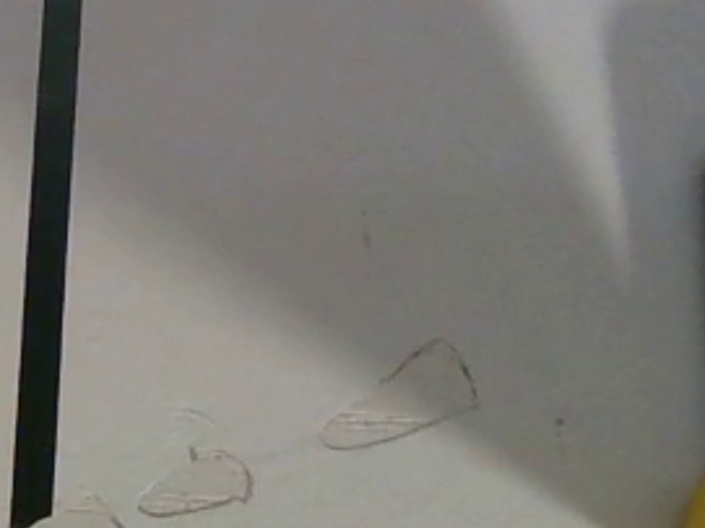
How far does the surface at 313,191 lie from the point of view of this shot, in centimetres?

10.2 cm

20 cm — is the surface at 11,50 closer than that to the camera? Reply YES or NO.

YES

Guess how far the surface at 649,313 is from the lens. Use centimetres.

10.6 cm

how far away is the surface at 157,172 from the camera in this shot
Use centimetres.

9.9 cm

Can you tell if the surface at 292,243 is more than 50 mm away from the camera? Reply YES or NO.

YES

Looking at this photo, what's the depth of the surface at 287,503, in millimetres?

99 mm

